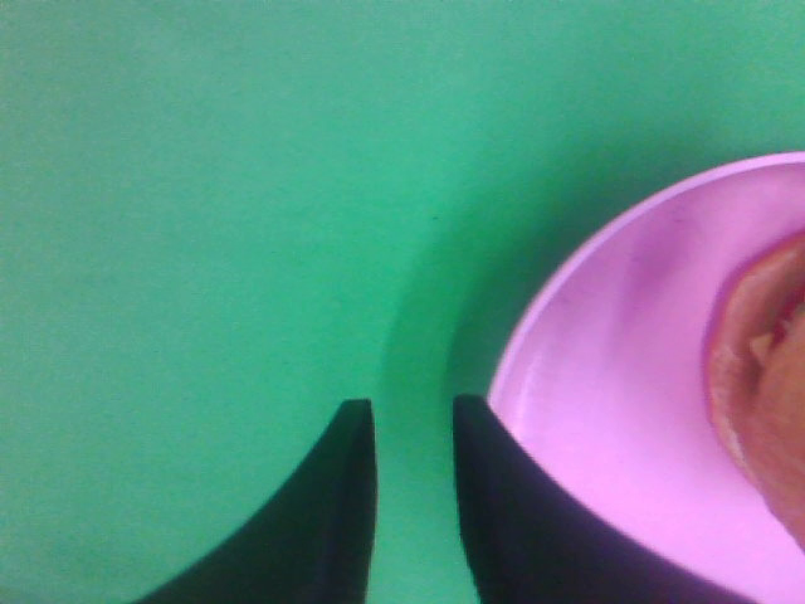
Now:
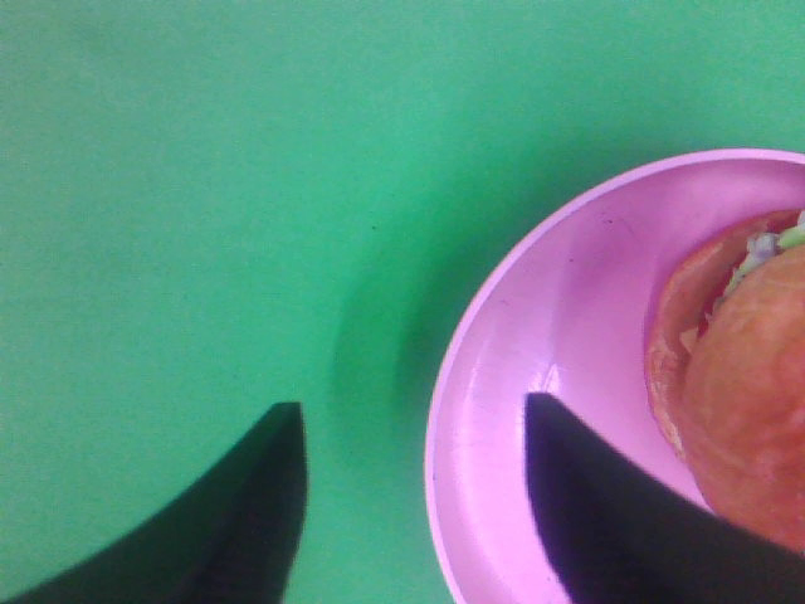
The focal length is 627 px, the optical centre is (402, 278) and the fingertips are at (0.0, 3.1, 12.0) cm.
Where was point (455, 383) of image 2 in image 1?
[513, 380]
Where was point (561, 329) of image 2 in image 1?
[620, 329]
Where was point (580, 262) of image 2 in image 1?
[644, 261]
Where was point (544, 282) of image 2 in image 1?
[606, 280]
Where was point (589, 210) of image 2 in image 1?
[659, 209]
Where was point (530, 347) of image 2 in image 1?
[587, 347]
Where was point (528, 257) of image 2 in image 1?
[595, 254]
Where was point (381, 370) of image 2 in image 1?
[432, 365]
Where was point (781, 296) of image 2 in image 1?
out of view
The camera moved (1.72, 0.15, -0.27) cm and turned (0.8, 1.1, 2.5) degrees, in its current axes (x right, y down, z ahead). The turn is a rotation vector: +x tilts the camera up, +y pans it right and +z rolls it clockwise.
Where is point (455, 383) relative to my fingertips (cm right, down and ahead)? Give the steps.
Same point in image 1: (513, 380)
Lens distortion: small
With the camera's turn undone = (513, 380) rotated by (-0.8, -1.1, -2.5) degrees = (505, 384)
Parallax in x = 505 - 455 = 50 px
Pixels from centre = 505 - 402 = 103 px
Depth = (focal length × move right - pixels from centre × move ahead) / parallax = (627 × 1.72 - 103 × (-0.27)) / 50 = (1078.44 - (-27.81)) / 50 = 1106.25 / 50 = 22.1 cm
Right of the camera = (x - centre x) × depth / focal length = (455 - 402) × 22.1 / 627 = 1.9 cm
Down from the camera = (y - centre y) × depth / focal length = (383 - 278) × 22.1 / 627 = 3.7 cm
From the fingertips = (right, down, depth) - fingertips = (1.9, 3.7, 22.1) - (0.0, 3.1, 12.0) = (1.9, 0.6, 10.1) cm
Between the fingers? no
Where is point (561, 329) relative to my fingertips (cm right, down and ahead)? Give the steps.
Same point in image 1: (620, 329)
Lens distortion: small
With the camera's turn undone = (620, 329) rotated by (-0.8, -1.1, -2.5) degrees = (609, 328)
Parallax in x = 609 - 561 = 48 px
Pixels from centre = 609 - 402 = 207 px
Depth = (focal length × move right - pixels from centre × move ahead) / parallax = (627 × 1.72 - 207 × (-0.27)) / 48 = (1078.44 - (-55.89)) / 48 = 1134.33 / 48 = 23.6 cm
Right of the camera = (x - centre x) × depth / focal length = (561 - 402) × 23.6 / 627 = 6.0 cm
Down from the camera = (y - centre y) × depth / focal length = (329 - 278) × 23.6 / 627 = 1.9 cm
From the fingertips = (right, down, depth) - fingertips = (6.0, 1.9, 23.6) - (0.0, 3.1, 12.0) = (6.0, -1.2, 11.6) cm
Between the fingers? no
